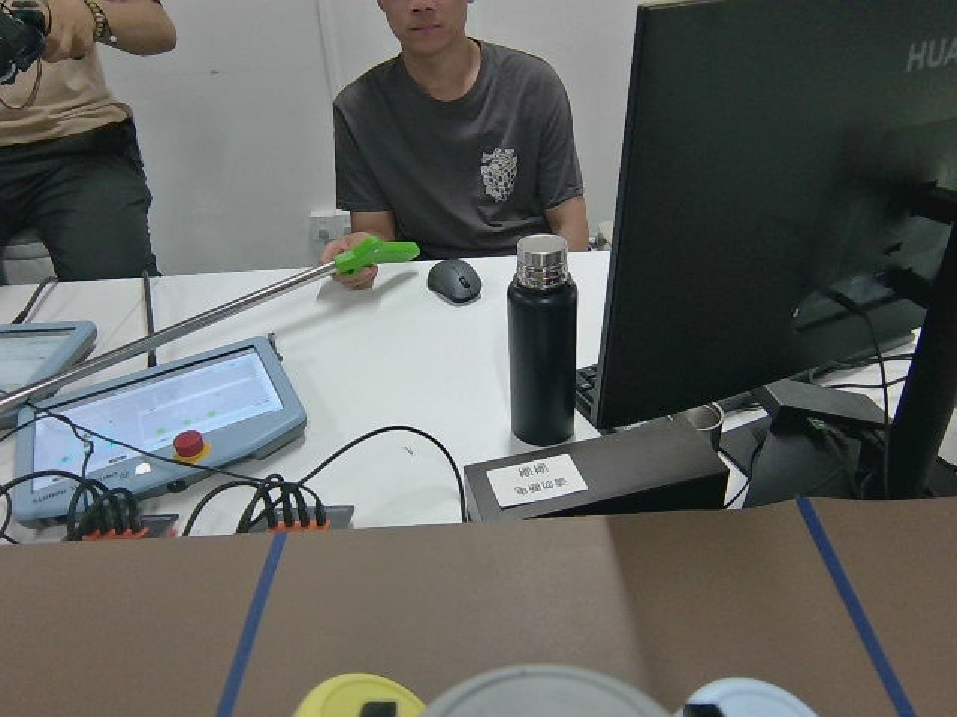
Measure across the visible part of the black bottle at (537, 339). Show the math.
Real span: about 6.6 cm
Opposite edges: (509, 339), (574, 339)
Span in the image = 574 - 509 = 65 px
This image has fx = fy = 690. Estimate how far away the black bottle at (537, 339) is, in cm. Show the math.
Depth = focal length * real span / span in the image = 690 * 6.6 / 65 = 70.1 cm
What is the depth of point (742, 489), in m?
0.67
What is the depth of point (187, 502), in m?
0.71
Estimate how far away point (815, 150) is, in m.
0.48
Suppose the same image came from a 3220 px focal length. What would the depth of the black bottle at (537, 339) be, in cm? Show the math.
Depth = focal length * real span / span in the image = 3220 * 6.6 / 65 = 327.0 cm
